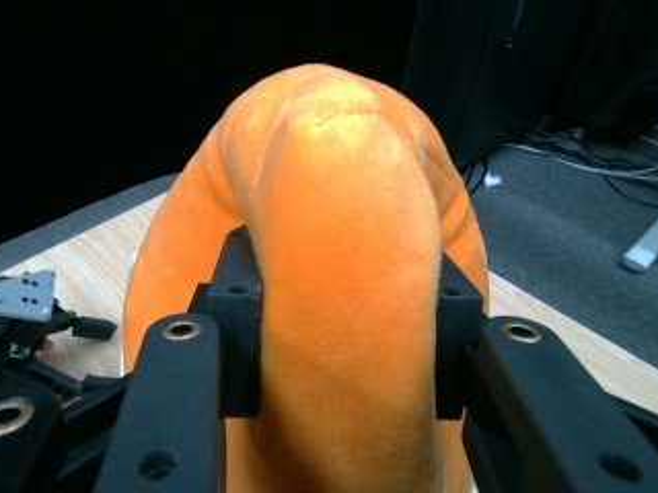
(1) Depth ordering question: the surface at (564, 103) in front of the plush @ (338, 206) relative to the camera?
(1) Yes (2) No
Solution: 2
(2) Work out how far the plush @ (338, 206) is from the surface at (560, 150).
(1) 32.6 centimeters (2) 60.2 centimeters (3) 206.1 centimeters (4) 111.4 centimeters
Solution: 3
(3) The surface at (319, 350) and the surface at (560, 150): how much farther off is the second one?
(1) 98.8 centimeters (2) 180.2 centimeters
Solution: 2
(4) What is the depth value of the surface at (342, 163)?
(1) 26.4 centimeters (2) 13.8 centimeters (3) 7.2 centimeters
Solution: 3
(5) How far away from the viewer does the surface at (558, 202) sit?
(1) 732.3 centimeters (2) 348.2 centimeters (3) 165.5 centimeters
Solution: 3
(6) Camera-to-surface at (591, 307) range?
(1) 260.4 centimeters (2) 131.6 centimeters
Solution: 2
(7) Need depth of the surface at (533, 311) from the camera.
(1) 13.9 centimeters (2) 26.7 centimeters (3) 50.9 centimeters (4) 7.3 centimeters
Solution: 3
